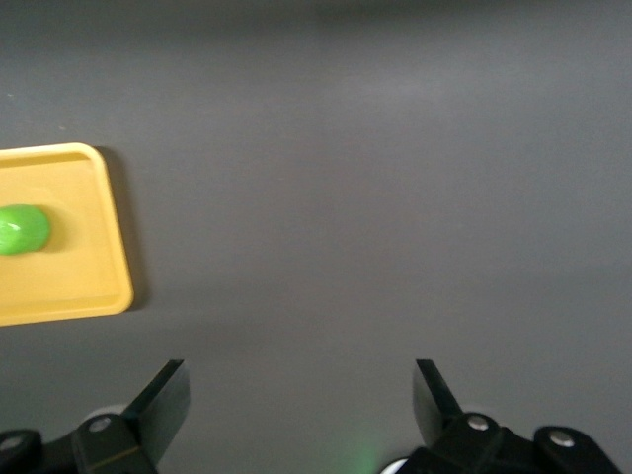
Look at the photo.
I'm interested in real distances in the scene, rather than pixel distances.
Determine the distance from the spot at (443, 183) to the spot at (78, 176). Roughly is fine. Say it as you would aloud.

fifty-six centimetres

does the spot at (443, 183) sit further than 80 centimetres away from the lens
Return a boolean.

false

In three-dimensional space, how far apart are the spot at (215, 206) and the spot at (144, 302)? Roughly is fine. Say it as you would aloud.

twenty centimetres

